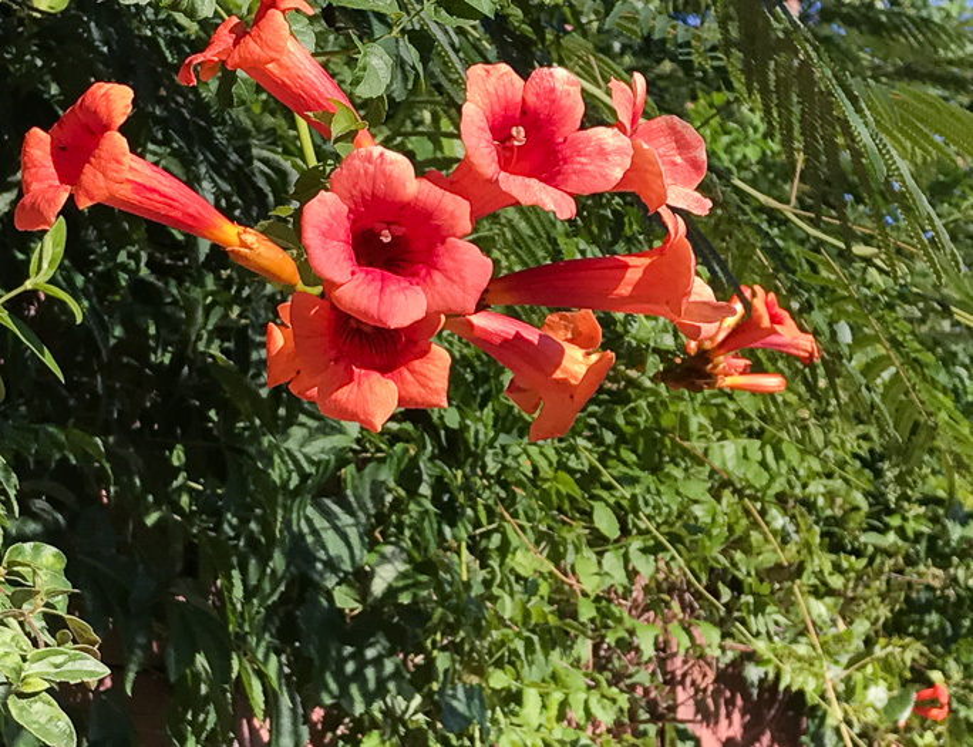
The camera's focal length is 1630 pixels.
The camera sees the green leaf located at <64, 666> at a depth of twenty inches.
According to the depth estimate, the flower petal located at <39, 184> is eighteen inches from the camera.
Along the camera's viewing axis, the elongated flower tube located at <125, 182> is eighteen inches out.
